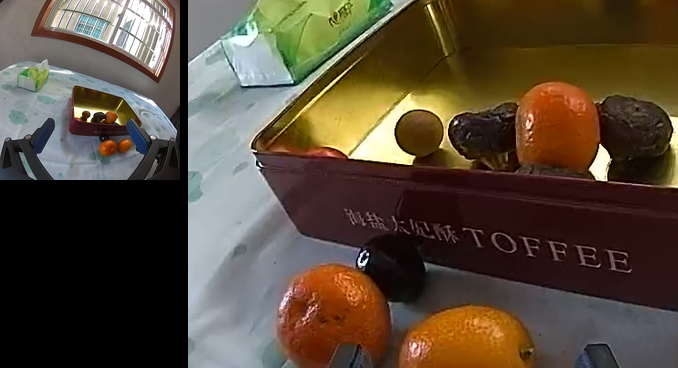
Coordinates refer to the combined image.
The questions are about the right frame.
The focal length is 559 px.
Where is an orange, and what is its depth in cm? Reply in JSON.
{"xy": [466, 364], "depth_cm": 15.2}
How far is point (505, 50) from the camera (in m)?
0.35
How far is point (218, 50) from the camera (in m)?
0.63
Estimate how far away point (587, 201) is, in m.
0.16
